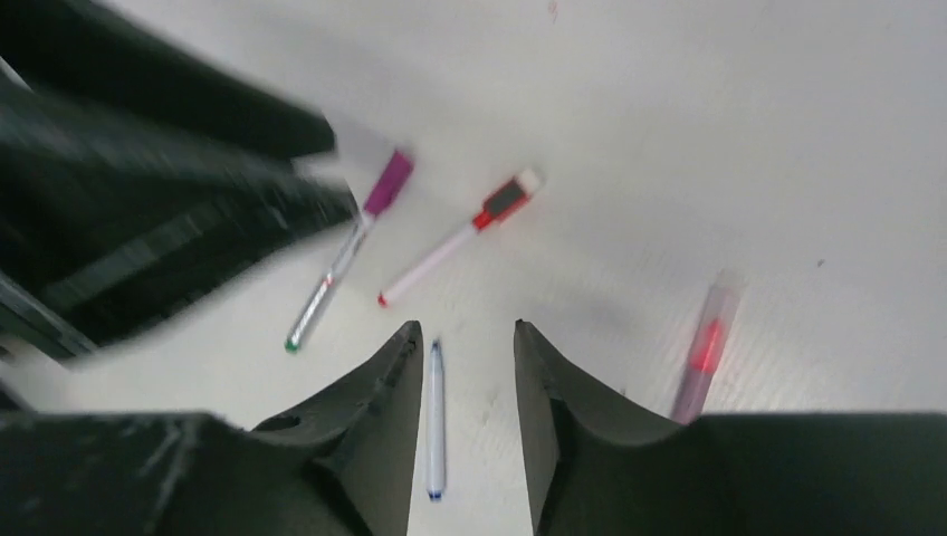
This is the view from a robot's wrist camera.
Q: From the gripper's fingertips, is the pink pen at pixel [399, 168] farther than 9 cm away in a straight line?
A: Yes.
Q: Take the white pen at pixel [436, 367] as the reference point: in the frame, is the pink pen at pixel [399, 168] up or down from it?
A: Up.
Q: In the camera image, which side of the white pen at pixel [436, 367] is the hand on: right or left?
A: Right.
